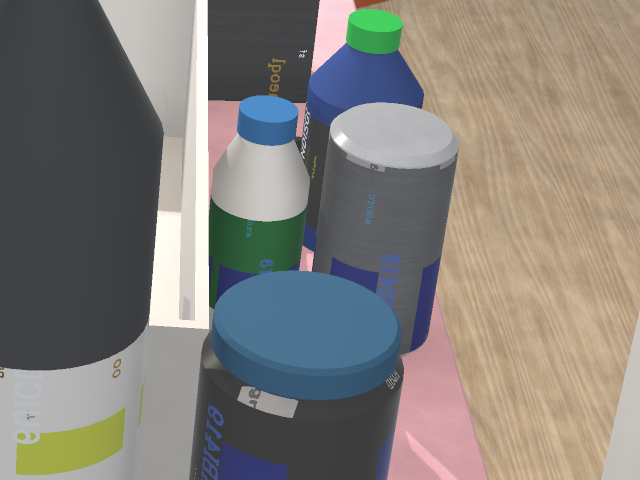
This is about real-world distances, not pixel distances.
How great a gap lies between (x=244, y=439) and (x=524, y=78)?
7.000 feet

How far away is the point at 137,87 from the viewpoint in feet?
2.29

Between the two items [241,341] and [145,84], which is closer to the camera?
[241,341]

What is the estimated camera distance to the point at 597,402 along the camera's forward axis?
213.2 cm

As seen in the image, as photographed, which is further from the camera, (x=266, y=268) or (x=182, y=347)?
(x=266, y=268)

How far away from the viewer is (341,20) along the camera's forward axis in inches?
54.96

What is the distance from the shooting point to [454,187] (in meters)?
2.52

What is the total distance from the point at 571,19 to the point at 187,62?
1938 mm

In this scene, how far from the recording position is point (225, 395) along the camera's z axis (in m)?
0.75

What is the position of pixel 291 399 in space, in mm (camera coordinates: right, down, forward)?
(-11, 61, 743)

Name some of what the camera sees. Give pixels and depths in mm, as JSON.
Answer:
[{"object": "bottle", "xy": [257, 198], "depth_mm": 978}]

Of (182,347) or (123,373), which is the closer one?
(123,373)

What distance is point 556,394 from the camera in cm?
213.7

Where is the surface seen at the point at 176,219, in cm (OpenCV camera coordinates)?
(-8.2, -1.2, 112.0)

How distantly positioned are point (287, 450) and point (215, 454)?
0.03m

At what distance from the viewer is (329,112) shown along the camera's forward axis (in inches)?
42.03

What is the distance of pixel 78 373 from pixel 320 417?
0.09 metres

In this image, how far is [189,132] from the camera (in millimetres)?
1072
